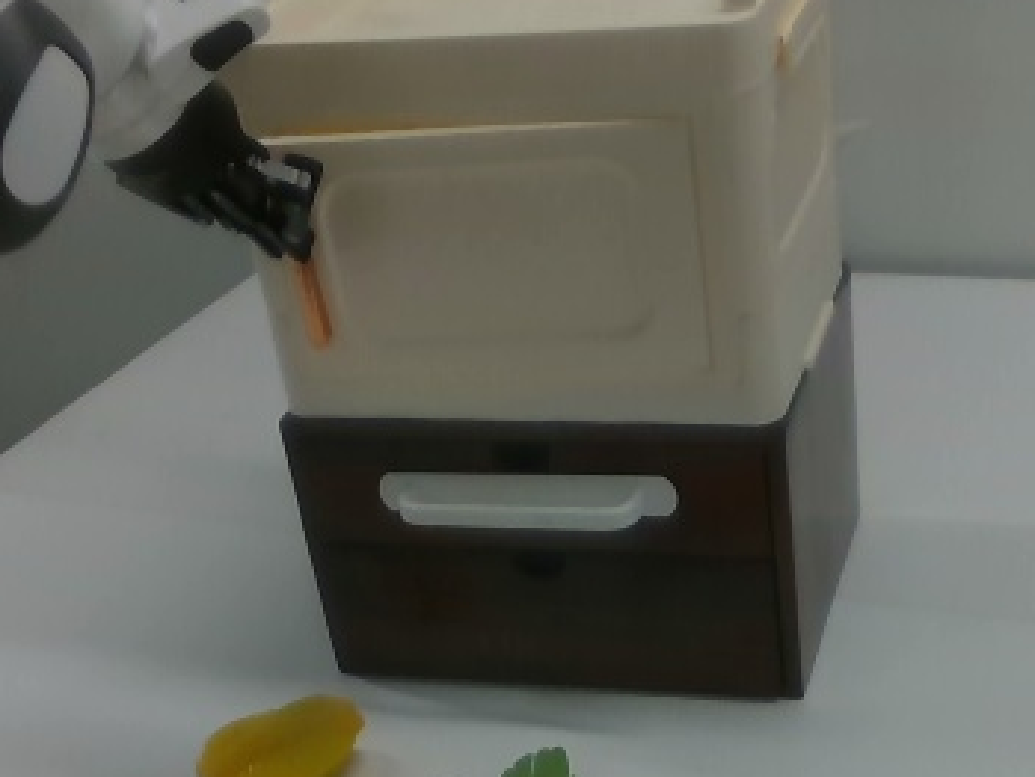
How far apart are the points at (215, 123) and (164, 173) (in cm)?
3.8
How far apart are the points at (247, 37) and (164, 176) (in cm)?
9.2
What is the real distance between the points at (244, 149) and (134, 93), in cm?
9.9
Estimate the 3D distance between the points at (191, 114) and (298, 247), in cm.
16.0
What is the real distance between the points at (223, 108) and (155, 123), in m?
0.059
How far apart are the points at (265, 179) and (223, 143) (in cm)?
3.8
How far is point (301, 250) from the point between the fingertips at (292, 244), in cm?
1.8
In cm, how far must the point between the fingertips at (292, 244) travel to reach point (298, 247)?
2.0
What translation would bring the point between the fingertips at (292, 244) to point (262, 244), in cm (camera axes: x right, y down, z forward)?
-1.6, 0.4, -1.6
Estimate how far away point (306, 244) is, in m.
1.085
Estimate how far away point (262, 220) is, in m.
1.039
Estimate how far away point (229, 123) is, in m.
0.968
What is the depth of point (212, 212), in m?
1.041
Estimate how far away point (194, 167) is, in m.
0.960
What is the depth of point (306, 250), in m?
1.090
